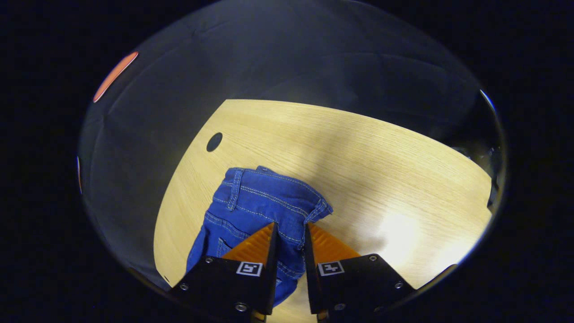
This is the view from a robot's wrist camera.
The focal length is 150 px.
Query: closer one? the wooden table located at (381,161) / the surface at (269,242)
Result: It's the surface at (269,242).
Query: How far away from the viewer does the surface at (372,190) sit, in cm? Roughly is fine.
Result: Maybe 12 centimeters.
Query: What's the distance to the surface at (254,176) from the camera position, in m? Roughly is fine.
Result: 0.17 meters or so.
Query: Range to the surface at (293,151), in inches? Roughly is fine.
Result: I'd estimate 7 inches.
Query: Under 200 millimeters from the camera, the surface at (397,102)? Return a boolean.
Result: false
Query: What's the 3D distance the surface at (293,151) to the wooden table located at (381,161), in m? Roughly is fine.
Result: Roughly 0.11 meters in a straight line.
